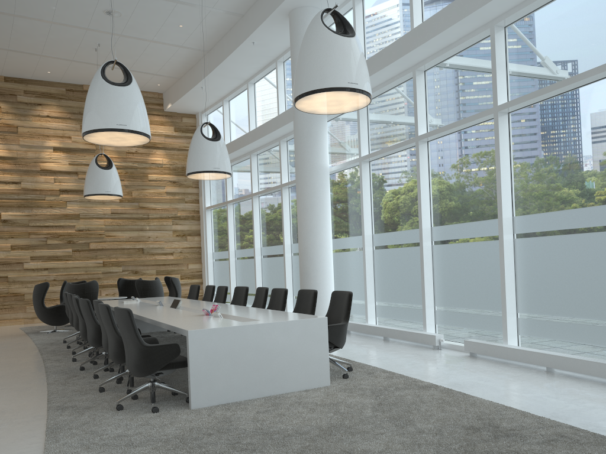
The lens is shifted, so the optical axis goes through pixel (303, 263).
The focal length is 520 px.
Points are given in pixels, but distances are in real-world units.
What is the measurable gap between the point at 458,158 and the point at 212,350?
15.2 ft

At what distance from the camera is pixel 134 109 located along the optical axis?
6809 millimetres

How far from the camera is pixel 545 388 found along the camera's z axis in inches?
202

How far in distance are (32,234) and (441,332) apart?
11535mm

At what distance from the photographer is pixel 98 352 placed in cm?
784

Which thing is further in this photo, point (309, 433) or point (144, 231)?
point (144, 231)

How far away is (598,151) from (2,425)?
21.0ft

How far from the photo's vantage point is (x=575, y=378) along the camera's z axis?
5461mm

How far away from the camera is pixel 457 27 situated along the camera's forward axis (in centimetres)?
679

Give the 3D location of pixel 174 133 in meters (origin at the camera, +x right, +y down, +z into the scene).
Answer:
(-3.93, -3.99, 16.10)

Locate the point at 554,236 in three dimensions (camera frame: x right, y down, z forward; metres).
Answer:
(2.92, -0.32, 6.09)

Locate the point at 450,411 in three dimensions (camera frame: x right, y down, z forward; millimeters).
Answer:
(1247, 1250, 4431)

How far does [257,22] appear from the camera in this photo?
10.7 metres

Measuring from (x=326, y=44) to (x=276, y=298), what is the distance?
11.9 ft

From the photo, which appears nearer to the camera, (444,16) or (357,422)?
(357,422)

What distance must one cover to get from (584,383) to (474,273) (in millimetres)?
2366

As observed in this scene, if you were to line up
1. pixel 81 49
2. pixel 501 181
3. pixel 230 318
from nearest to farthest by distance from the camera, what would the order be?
pixel 230 318, pixel 501 181, pixel 81 49

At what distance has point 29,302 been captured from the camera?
14252 millimetres

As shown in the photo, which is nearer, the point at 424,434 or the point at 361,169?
the point at 424,434

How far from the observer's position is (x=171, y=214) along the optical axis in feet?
52.5

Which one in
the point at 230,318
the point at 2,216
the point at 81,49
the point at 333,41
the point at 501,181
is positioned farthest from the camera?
the point at 2,216

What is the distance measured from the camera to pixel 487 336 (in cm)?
712

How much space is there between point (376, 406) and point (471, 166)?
159 inches
